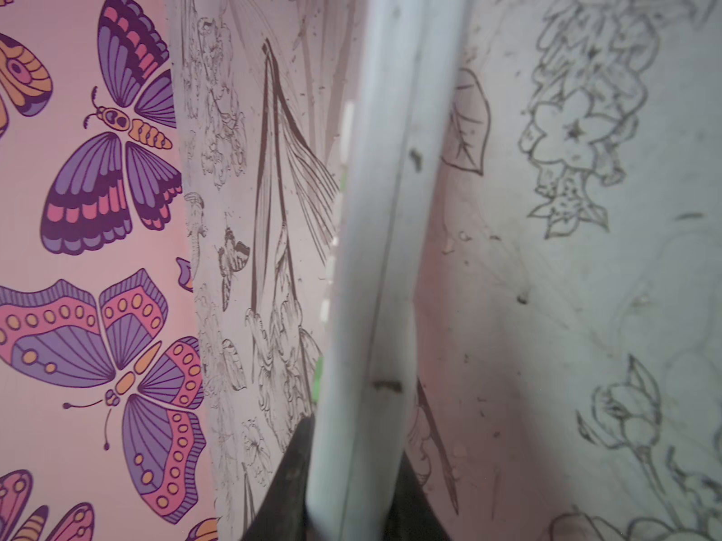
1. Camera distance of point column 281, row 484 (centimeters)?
6.7
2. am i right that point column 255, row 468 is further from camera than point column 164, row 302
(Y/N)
N
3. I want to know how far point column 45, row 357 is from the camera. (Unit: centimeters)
33.0
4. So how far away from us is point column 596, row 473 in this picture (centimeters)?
8.7
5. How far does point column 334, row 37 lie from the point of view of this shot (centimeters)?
15.4
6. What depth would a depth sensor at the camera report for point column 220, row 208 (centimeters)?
30.1
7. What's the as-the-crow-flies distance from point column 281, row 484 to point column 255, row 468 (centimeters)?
25.1
